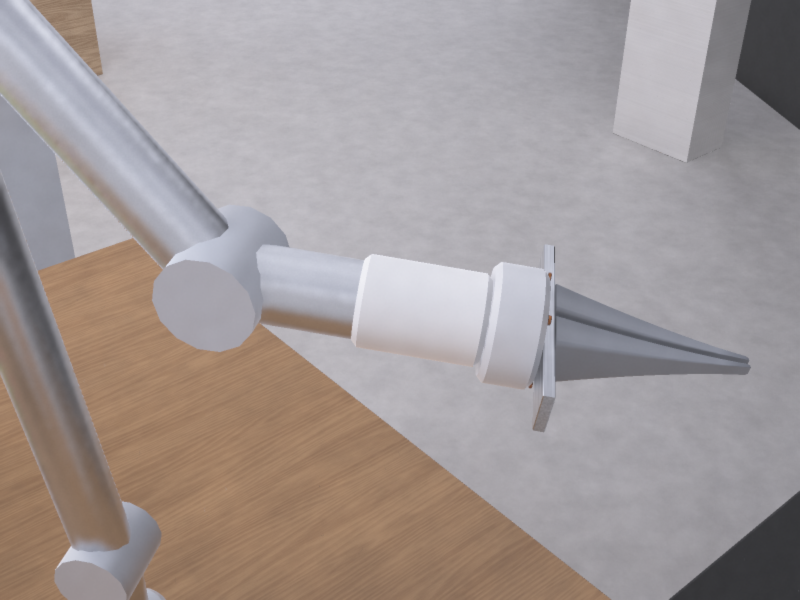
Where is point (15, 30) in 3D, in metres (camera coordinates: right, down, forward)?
(-0.181, -0.127, 0.467)

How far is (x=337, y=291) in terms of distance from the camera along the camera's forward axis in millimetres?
490

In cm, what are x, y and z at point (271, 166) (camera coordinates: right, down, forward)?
(-39.4, -41.0, 304.5)

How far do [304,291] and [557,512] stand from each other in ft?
4.717

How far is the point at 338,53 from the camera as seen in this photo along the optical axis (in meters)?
3.909

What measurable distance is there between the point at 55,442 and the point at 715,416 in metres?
1.692

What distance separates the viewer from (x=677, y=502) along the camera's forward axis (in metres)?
1.855

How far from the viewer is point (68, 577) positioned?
0.681 meters

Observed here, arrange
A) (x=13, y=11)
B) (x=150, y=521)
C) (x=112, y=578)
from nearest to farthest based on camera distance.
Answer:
(x=13, y=11), (x=112, y=578), (x=150, y=521)

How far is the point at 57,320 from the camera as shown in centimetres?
113.3

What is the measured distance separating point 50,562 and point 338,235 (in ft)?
6.241

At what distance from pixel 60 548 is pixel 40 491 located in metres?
0.078

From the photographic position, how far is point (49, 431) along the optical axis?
62.1 cm

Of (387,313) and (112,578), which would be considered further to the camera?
(112,578)

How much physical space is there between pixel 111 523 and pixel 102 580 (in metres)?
0.040

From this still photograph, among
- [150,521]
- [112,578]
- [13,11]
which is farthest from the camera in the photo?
[150,521]

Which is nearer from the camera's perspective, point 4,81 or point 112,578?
point 4,81

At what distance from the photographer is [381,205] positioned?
111.74 inches

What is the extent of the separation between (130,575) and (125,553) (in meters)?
0.015

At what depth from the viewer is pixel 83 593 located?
2.253 feet

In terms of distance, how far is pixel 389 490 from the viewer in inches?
35.79

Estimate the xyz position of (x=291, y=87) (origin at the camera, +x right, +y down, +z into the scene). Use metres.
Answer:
(-0.394, -0.771, 3.598)
